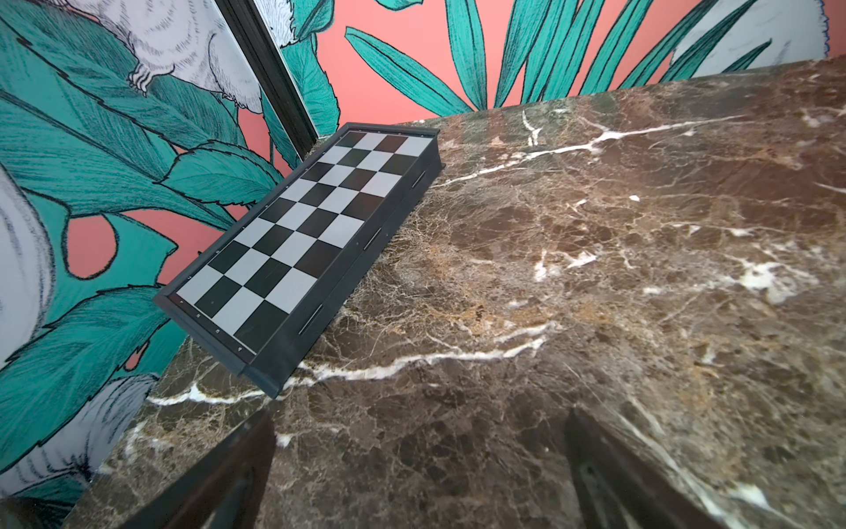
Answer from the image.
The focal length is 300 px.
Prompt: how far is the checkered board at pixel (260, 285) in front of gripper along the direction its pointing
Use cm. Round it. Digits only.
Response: 12

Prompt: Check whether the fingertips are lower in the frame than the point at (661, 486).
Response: no

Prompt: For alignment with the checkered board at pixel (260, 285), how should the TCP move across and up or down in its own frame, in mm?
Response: 110 left, 24 down

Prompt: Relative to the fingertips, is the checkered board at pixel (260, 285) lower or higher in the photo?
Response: higher

